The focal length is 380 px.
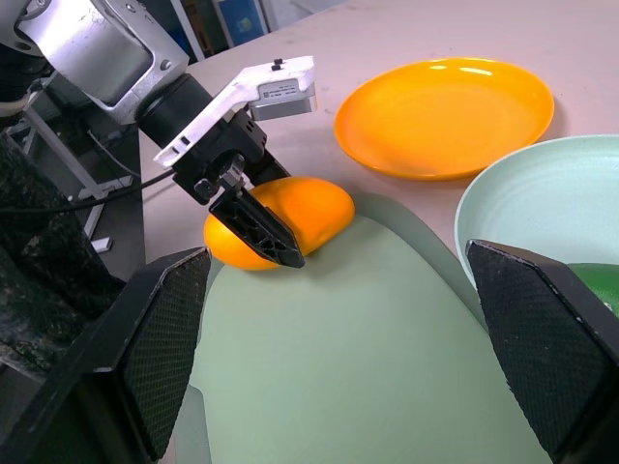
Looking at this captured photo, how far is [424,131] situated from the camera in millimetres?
353

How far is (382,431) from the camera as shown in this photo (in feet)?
0.647

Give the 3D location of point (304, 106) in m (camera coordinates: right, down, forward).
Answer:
(-0.001, -0.074, 0.220)

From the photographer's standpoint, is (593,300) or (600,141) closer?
(593,300)

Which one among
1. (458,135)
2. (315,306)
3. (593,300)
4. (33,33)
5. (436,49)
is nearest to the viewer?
(593,300)

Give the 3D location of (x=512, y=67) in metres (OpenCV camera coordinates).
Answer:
(0.193, -0.157, 0.353)

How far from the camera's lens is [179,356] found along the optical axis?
0.259ft

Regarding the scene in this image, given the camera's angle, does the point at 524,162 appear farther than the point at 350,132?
No

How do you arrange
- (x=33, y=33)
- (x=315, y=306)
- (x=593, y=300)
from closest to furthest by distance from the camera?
(x=593, y=300) < (x=33, y=33) < (x=315, y=306)

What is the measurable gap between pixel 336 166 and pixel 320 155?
2.7cm

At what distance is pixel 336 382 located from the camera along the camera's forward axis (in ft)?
0.722

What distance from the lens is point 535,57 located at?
1.288 ft

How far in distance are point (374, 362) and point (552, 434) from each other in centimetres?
16.0

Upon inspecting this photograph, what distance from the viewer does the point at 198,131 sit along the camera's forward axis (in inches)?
8.26

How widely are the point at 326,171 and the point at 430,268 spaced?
14.0 centimetres

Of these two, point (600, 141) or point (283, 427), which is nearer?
point (283, 427)

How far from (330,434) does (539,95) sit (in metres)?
0.319

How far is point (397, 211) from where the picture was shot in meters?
0.292

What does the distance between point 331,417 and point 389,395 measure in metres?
0.034

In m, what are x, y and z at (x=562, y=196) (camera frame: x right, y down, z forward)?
(0.178, -0.026, 0.262)

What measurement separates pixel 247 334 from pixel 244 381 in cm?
3.0

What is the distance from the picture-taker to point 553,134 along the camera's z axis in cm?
31.3

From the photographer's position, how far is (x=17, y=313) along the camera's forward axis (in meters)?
0.658
